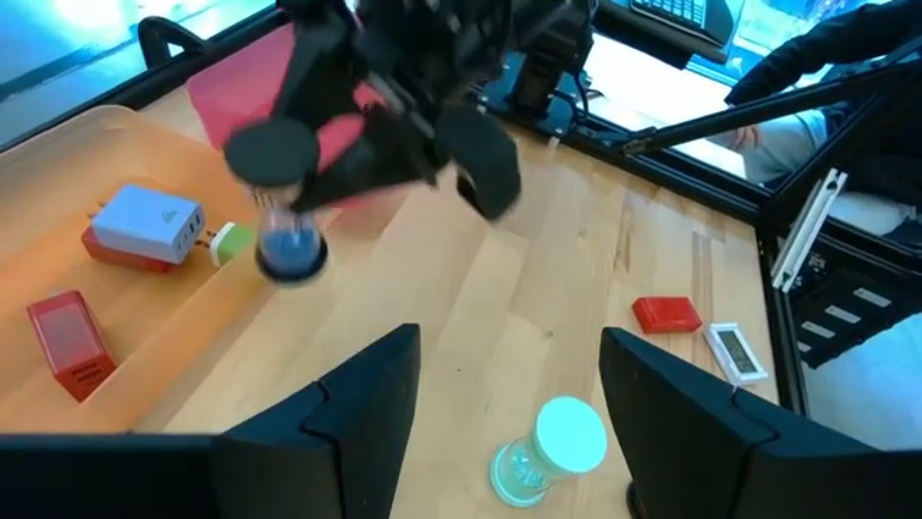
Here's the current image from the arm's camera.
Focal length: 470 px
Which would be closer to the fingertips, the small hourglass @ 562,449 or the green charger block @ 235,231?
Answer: the small hourglass
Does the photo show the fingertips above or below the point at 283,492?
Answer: above
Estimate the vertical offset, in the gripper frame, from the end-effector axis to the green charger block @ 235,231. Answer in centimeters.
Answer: down 4.8 centimeters
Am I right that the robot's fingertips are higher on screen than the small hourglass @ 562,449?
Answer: yes
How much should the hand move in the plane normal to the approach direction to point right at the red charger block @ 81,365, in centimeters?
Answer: left 24.2 centimeters and down 9.7 centimeters
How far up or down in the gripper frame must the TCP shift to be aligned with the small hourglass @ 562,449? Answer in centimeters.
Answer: down 13.3 centimeters
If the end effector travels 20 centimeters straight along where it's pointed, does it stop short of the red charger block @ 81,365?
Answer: no
